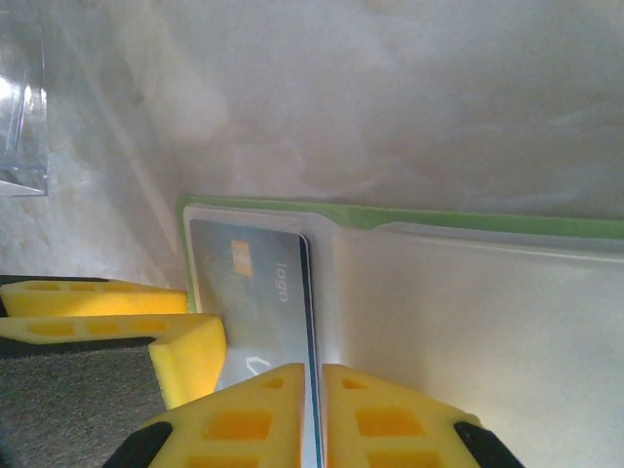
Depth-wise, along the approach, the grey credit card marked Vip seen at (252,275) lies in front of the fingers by 3.3 centimetres.
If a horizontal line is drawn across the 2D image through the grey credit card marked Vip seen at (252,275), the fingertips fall below it.
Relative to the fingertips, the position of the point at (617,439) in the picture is lower.
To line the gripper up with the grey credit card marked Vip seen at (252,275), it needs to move 1.9 centimetres to the left.
